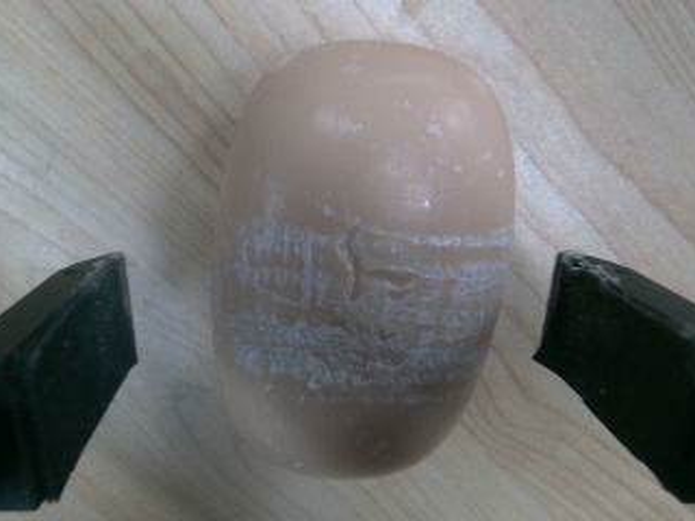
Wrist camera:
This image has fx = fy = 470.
<question>Let me know the depth of the spot at (459, 448).</question>
<answer>About 5.1 in</answer>
<question>Estimate the true distance between the spot at (337, 189) and the spot at (153, 159).</question>
<answer>About 2.1 in</answer>
<question>Tell me the distance from the camera to the spot at (600, 270).</question>
<answer>About 3.3 in</answer>
<question>Is it the spot at (337, 189) or the spot at (153, 159) that's farther from the camera?</question>
<answer>The spot at (153, 159)</answer>
<question>Is the spot at (307, 242) more distant from the camera than 4.2 in? Write 1 for yes and 0 for no.</question>
<answer>0</answer>
<question>Depth reading at the spot at (205, 276)?</question>
<answer>About 4.4 in</answer>
